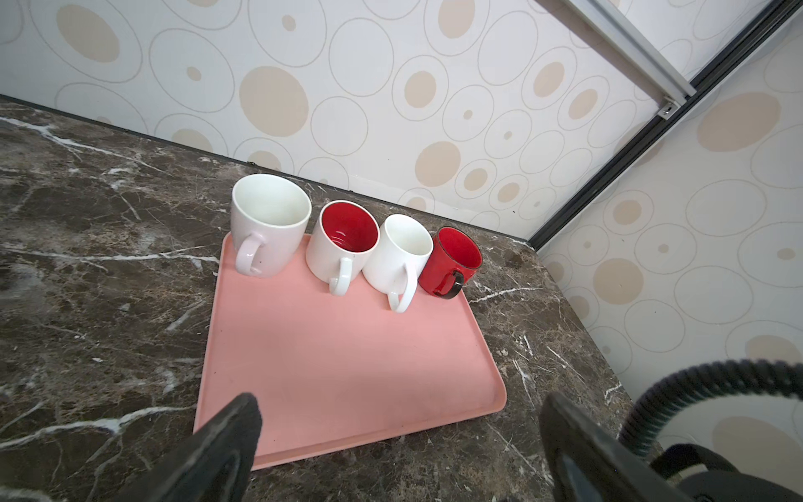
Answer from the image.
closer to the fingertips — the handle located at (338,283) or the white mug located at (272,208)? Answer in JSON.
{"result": "handle"}
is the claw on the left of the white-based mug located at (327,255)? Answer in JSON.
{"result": false}
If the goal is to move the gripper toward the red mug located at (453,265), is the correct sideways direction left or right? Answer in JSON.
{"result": "right"}
